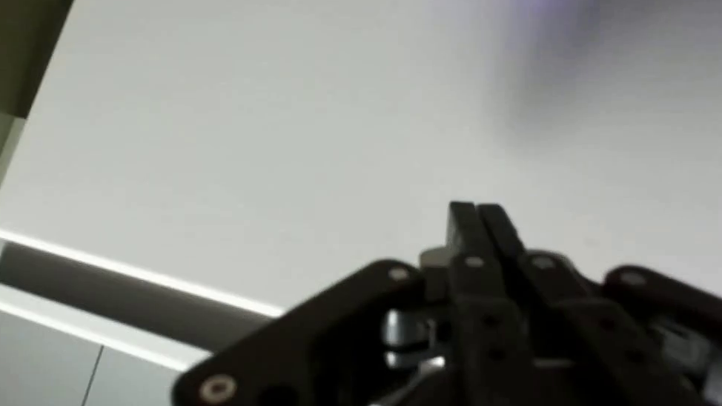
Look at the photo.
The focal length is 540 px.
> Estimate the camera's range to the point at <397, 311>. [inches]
4.6 in
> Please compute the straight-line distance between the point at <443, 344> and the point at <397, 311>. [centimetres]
1.7 cm
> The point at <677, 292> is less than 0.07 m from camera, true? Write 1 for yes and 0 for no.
0
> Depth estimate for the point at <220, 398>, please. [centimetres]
8.5 cm
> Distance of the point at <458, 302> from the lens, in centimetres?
10.4 cm
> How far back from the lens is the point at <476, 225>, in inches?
5.9 in
